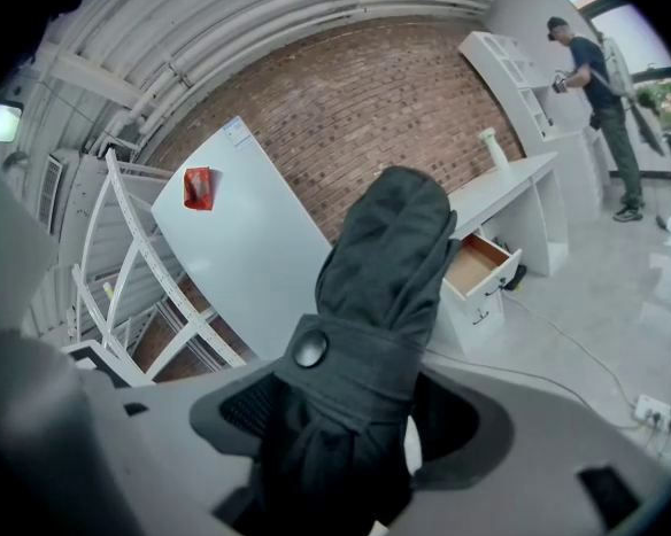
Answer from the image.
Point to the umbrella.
(x=378, y=290)
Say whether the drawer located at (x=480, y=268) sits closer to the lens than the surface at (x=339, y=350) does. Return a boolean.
False
